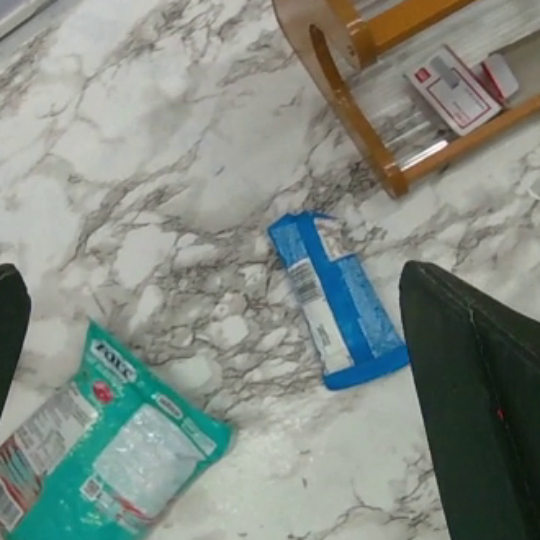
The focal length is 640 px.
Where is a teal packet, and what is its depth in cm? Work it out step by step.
Location: (79, 483)
Edge pixels: (29, 418), (157, 518)
Span in the image = sqrt((157 - 29)^2 + (518 - 418)^2) = 162 px
Real span ≈ 11.6 cm
Distance = focal length * real span / span in the image = 640 * 11.6 / 162 = 45.8 cm
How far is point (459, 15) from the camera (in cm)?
52.4
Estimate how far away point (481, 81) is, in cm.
49.0
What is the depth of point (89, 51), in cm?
59.4
